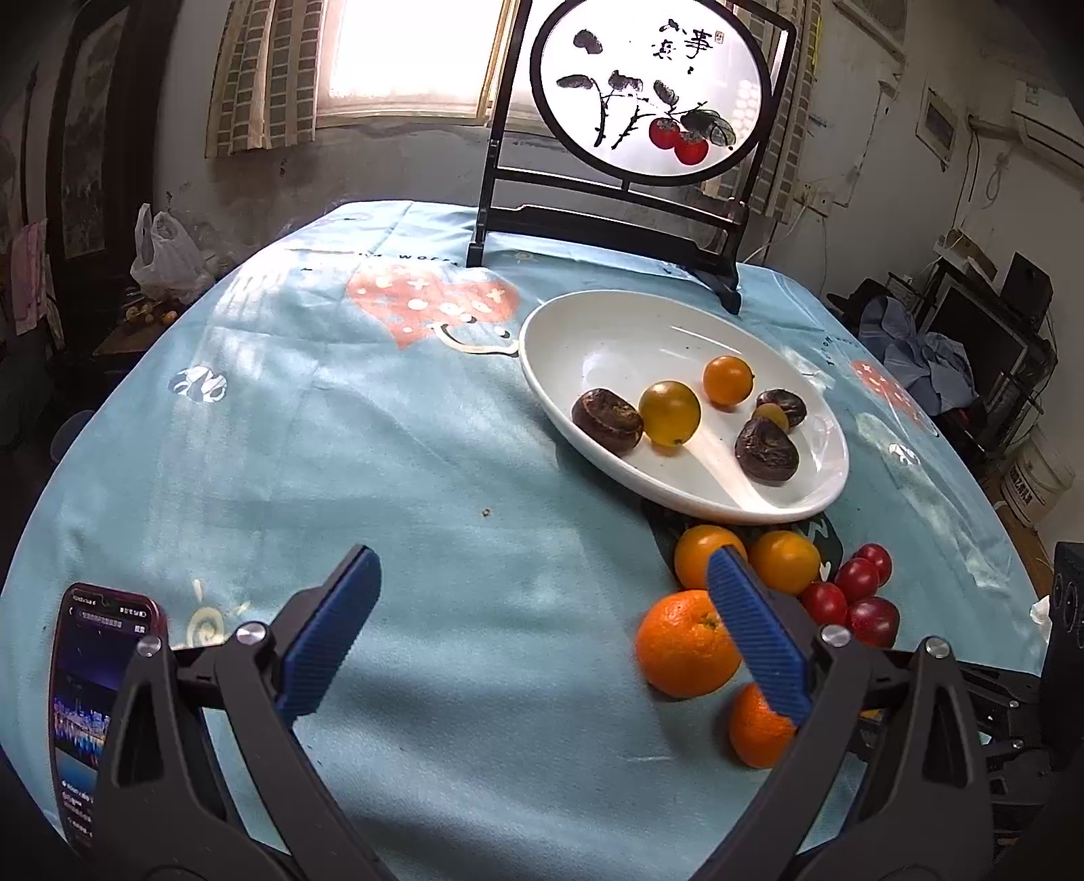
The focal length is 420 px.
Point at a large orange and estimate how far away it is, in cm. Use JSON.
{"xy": [762, 735], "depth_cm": 10.8}
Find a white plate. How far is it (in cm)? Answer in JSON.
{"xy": [618, 341], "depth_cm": 34.7}
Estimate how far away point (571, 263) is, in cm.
48.8
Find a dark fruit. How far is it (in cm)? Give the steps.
Pixel: (603, 417)
Endpoints: (579, 398), (638, 441)
Size in the image = √((638 - 579)² + (441 - 398)²) = 73 px
Real size ≈ 4.1 cm
Depth = focal length · real size / size in the image = 420 · 4.1 / 73 = 23.6 cm
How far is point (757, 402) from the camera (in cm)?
30.1
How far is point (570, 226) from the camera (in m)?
0.490
